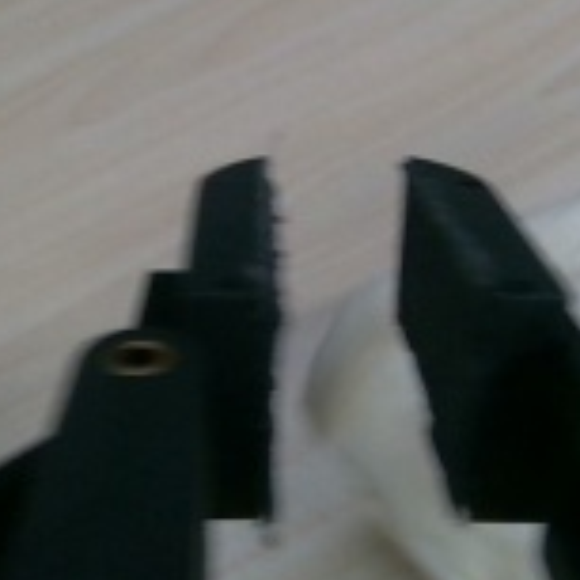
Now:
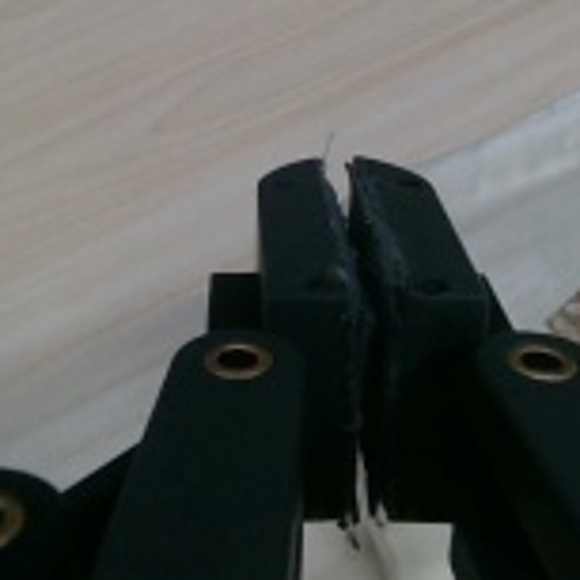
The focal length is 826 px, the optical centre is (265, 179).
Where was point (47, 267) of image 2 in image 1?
hidden
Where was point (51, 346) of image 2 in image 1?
hidden
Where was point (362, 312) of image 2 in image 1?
on the gripper
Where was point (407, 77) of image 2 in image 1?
[523, 193]
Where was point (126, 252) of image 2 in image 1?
hidden
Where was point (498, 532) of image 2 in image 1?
on the gripper
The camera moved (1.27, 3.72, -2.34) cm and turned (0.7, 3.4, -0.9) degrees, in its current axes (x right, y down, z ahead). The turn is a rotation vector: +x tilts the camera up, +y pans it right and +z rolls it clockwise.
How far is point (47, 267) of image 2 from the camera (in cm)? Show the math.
Match in image 1: hidden, so can't triangulate
Estimated depth ≈ 21.0 cm
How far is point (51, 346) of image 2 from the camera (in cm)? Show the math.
Match in image 1: hidden, so can't triangulate
Estimated depth ≈ 19.7 cm
